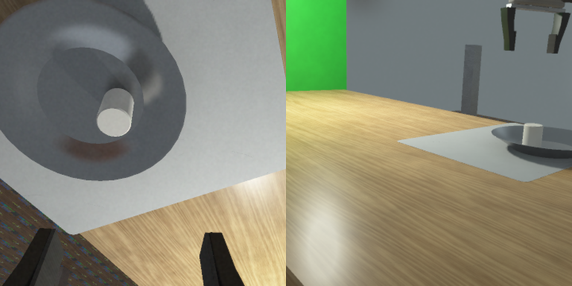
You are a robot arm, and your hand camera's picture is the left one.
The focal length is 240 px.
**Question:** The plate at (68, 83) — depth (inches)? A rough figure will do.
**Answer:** about 9 inches

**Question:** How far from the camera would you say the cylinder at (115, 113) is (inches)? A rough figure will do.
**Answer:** about 8 inches

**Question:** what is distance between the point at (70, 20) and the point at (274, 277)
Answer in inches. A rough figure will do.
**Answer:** about 22 inches

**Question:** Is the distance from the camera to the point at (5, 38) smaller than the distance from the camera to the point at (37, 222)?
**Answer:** yes

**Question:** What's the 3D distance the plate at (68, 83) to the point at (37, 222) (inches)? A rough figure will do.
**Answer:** about 76 inches

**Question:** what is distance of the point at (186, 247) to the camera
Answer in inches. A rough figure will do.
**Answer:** about 17 inches

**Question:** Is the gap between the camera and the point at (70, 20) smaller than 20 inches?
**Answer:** yes

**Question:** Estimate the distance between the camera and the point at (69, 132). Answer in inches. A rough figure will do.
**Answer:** about 11 inches

